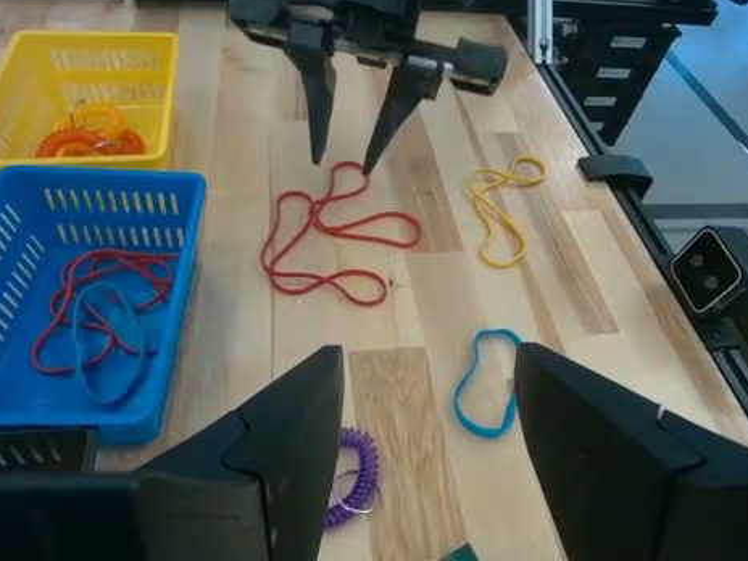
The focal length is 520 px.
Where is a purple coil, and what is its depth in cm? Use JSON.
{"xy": [355, 439], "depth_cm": 26.5}
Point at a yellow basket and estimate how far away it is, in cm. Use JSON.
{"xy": [65, 68], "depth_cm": 39.5}
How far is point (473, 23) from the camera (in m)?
0.593
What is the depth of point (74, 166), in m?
0.293
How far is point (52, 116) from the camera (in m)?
0.397
